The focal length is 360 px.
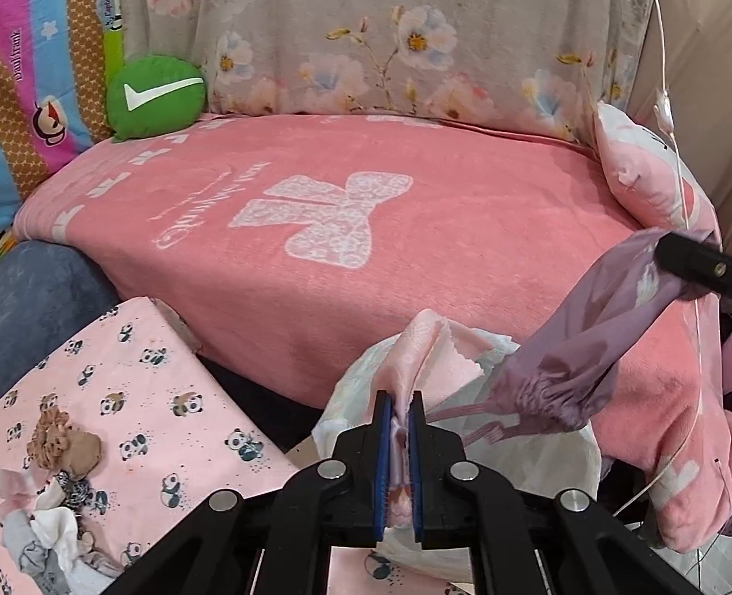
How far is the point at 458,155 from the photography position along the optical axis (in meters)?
0.663

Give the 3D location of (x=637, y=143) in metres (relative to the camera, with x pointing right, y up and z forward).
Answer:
(0.493, 0.298, 0.469)

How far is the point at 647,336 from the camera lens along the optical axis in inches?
12.68

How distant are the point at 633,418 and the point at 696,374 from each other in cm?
10.4

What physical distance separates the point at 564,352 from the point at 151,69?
1277 millimetres

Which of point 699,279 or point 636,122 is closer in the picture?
point 699,279

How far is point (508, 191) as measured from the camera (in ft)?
1.805

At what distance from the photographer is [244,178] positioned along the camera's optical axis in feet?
1.928

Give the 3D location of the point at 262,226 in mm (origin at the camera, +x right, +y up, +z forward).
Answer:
(-139, 94, 451)

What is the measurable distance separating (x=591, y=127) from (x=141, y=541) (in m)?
1.075

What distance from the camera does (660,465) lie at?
31.3cm

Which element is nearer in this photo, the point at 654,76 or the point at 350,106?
the point at 654,76

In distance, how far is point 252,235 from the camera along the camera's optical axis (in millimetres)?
435

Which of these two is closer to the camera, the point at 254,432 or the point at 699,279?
the point at 699,279

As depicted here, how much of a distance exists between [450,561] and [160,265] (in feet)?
1.593

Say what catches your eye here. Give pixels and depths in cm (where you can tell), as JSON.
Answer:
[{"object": "sleeve cover", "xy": [584, 349]}, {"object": "white plastic bag", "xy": [538, 470], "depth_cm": 27.0}, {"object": "panda-print cushion", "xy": [153, 389], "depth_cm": 31.8}, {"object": "light pink cloth", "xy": [438, 357]}, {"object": "green round cushion", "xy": [156, 95], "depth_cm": 82.7}]

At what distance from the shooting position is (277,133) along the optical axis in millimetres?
775

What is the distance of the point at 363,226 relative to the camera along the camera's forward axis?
461 millimetres
